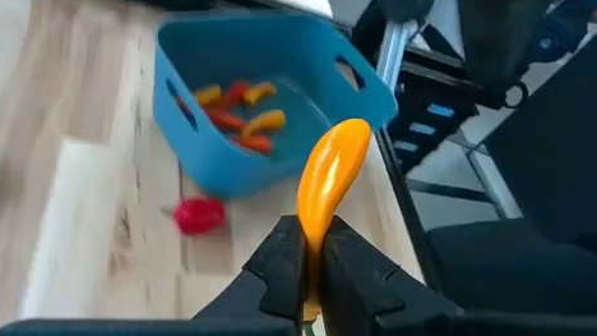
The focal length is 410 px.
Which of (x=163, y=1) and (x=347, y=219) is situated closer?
(x=347, y=219)

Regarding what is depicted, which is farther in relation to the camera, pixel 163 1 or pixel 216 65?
pixel 163 1

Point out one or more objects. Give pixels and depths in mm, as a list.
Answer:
- orange pepper (327, 182): 100 mm
- blue basket (264, 99): 427 mm

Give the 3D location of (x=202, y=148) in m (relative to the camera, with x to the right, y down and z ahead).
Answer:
(-0.069, -0.014, 0.290)

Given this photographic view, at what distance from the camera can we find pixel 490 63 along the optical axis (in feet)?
0.429

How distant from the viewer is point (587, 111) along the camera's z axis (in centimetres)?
176.9

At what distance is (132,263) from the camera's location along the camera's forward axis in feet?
0.888

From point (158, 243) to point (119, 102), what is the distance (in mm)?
136

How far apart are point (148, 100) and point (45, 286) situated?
0.182 meters

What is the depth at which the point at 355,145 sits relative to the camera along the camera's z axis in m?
0.105

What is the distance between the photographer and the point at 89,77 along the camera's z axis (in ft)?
1.141

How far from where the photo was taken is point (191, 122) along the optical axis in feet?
0.976

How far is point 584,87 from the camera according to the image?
5.868ft

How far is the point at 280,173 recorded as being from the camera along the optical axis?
1.065 feet

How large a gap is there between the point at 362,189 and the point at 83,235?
25.8 centimetres

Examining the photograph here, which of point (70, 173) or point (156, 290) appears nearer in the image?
point (156, 290)

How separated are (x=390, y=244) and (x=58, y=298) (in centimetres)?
27.5

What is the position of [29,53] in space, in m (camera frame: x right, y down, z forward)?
(-0.228, -0.098, 0.335)
